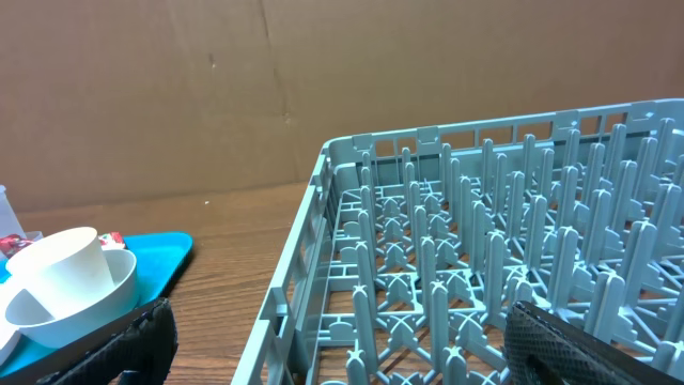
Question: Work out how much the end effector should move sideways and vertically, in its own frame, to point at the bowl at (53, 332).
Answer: Left 26.6cm, then down 18.1cm.

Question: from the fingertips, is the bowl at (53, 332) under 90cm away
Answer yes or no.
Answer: Yes.

